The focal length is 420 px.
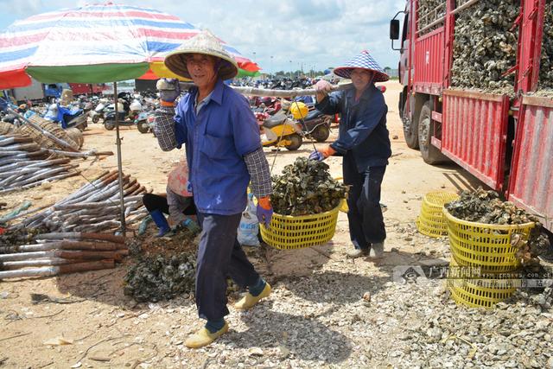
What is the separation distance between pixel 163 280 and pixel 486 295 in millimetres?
2744

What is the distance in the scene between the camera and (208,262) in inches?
112

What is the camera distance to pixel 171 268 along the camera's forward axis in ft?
13.1

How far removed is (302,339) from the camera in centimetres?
308

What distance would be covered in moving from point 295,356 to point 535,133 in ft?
9.66

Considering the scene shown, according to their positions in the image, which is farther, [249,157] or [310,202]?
[310,202]

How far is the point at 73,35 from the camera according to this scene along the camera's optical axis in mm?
3973

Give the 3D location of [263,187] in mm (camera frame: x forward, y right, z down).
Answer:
(2900, -93, 18)

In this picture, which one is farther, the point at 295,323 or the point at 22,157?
the point at 22,157

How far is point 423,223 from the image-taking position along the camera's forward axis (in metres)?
5.02

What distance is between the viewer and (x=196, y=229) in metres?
5.01

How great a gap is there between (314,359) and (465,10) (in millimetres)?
5183

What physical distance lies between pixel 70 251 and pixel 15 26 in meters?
2.39

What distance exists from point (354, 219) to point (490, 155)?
1.89 metres

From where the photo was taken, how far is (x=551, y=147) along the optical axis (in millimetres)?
3525

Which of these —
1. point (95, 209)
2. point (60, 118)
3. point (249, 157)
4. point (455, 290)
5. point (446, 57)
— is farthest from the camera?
point (60, 118)

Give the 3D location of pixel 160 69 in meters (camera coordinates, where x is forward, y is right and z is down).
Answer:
(3.80, -1.06, -1.05)

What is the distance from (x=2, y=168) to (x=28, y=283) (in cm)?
492

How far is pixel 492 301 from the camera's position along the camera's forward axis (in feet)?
10.4

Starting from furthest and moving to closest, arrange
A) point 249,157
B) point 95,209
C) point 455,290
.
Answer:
point 95,209 → point 455,290 → point 249,157

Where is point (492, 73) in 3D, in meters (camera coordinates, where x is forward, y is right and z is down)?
(4.99, 2.60, -1.33)

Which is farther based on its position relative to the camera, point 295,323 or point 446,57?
point 446,57

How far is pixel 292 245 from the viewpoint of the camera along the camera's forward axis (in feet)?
11.9
